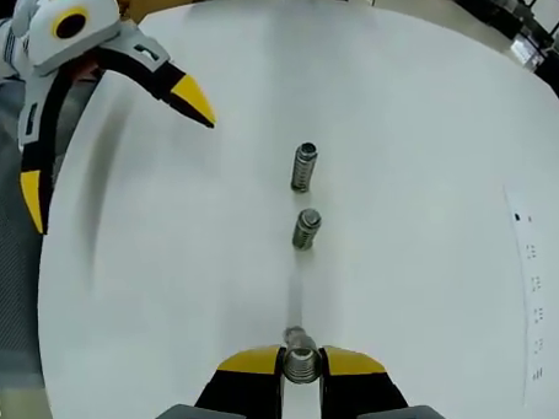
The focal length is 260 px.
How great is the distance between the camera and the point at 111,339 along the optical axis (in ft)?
0.576

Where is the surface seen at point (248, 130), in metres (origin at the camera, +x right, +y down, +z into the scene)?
(-0.032, -0.080, 0.255)

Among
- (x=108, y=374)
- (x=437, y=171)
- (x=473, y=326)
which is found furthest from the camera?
(x=437, y=171)

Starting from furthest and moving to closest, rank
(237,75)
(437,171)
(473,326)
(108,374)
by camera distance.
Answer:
(237,75), (437,171), (473,326), (108,374)

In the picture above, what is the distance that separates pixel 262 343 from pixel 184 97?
19.8cm

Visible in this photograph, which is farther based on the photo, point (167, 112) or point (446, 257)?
point (167, 112)

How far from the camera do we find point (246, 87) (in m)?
0.280

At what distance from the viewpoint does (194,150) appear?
0.806 ft

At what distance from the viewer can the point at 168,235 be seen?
0.698ft

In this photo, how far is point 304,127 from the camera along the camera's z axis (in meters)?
0.258

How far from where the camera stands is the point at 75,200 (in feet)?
0.737

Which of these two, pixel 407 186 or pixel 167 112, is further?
pixel 167 112

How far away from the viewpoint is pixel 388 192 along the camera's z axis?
0.766 feet

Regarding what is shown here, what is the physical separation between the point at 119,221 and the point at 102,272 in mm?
51

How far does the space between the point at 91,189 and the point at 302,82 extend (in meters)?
0.269

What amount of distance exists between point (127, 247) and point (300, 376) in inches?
7.41

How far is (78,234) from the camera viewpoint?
211 millimetres

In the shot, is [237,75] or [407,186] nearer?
[407,186]

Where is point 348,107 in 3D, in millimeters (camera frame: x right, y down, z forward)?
(76, -117, 273)

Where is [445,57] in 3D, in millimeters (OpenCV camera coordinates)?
(297, -295, 350)

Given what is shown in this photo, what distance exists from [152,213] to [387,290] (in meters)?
0.219

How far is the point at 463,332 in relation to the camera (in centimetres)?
18.2

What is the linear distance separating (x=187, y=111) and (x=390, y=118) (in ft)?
0.714
